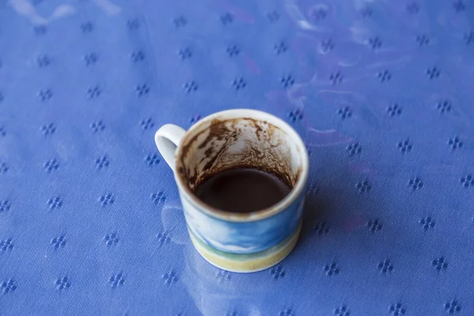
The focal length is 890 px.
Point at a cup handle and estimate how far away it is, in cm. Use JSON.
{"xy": [169, 141], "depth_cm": 46.5}
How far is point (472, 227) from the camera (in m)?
0.47
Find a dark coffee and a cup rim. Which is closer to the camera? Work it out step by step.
Dark coffee: at (242, 189), depth ≈ 46.7 cm
Cup rim: at (261, 212), depth ≈ 41.0 cm
Depths: 41.0 < 46.7
Answer: cup rim
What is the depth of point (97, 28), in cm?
55.6
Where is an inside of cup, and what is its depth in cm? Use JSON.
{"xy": [238, 150], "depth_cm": 47.0}
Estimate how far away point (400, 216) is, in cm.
47.7
